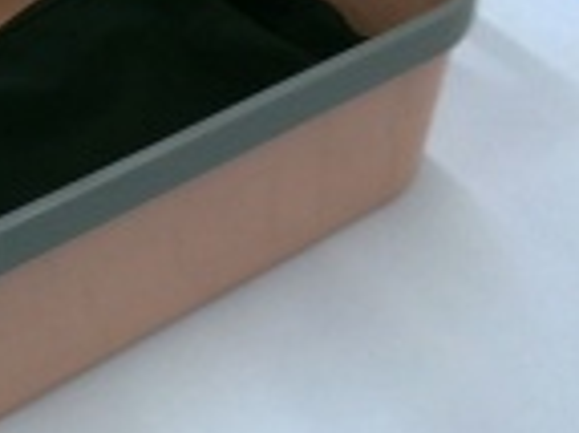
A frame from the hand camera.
Can you see whether pixel x=74, y=78 or pixel x=188, y=285 is farther from the camera? Reply in plain English. Answer: Given pixel x=74, y=78 and pixel x=188, y=285, the farther one from the lens is pixel x=74, y=78.
How far away from the viewer does pixel x=435, y=341 sit, in cm? Reply in plain English. Answer: The photo places pixel x=435, y=341 at a depth of 28.9 cm.
Which is further into the scene, pixel x=74, y=212 or pixel x=443, y=378? Reply in plain English. Answer: Ranking pixel x=74, y=212 and pixel x=443, y=378 by depth, the farther comes out as pixel x=443, y=378.
Pixel x=301, y=139 — depth, in cm? Reply in plain English. Answer: Pixel x=301, y=139 is at a depth of 26.1 cm.
what depth is pixel x=261, y=147 at
(in cm) Reply in plain English. Answer: From the look of it, pixel x=261, y=147 is 25.0 cm from the camera.
